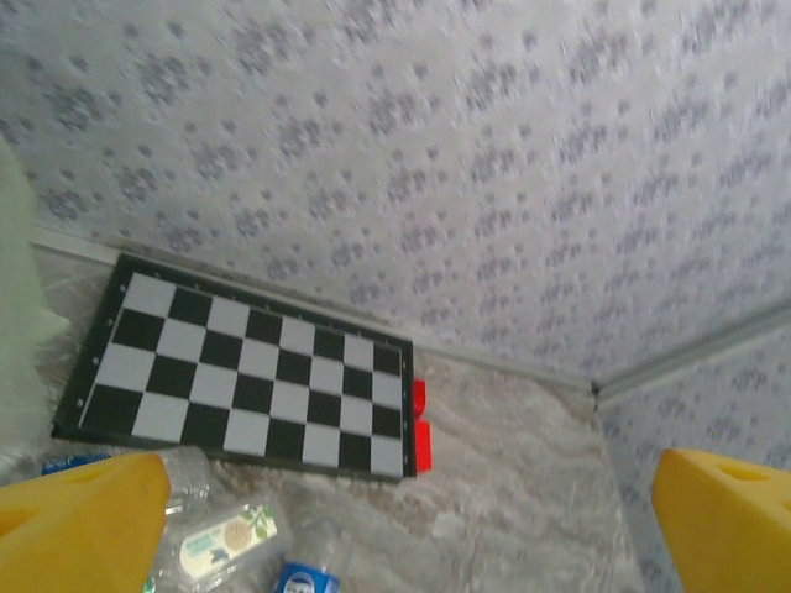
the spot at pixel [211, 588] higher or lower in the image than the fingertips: lower
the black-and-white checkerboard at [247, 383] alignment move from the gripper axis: left 6.4 inches and down 8.8 inches
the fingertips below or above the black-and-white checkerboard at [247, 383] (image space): below
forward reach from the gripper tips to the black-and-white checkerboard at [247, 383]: 13.4 inches
